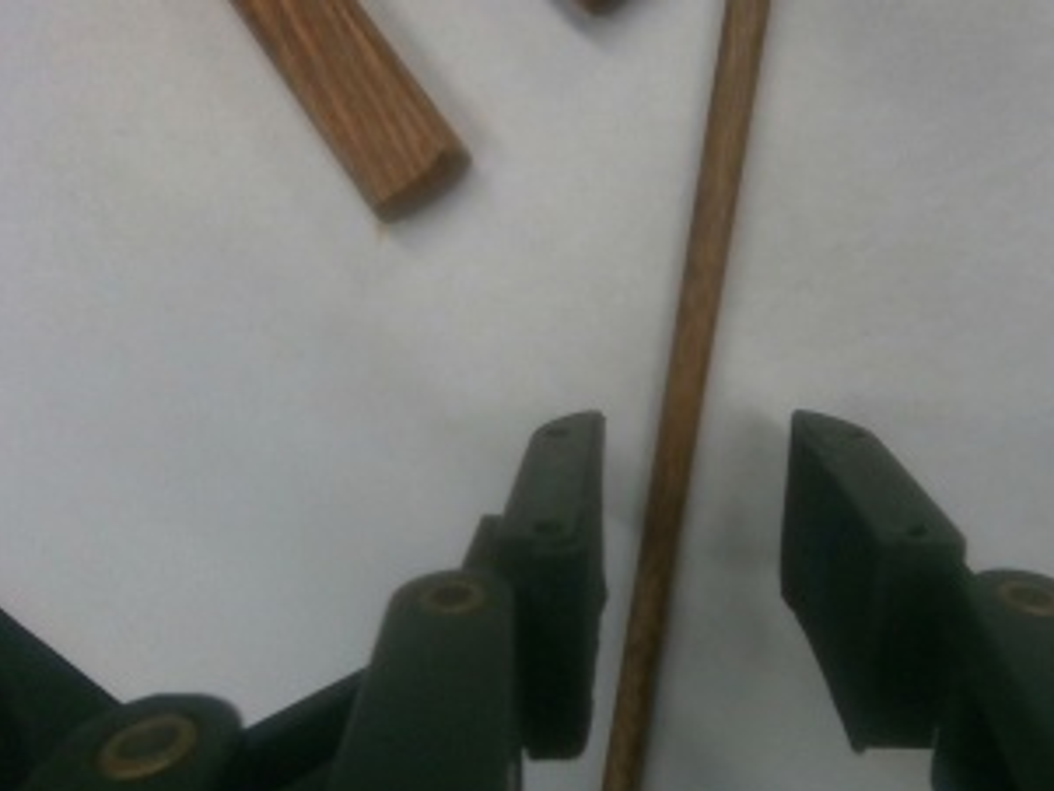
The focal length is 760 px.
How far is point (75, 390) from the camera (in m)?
0.128
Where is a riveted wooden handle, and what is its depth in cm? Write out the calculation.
Location: (376, 117)
Edges: (308, 114), (395, 55)
Apparent size = √((395 − 308)² + (114 − 55)²) = 105 px
Real size ≈ 1.6 cm
Depth = focal length × real size ÷ apparent size = 760 × 1.6 ÷ 105 = 11.6 cm
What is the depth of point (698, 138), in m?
0.115
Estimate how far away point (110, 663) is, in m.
0.131
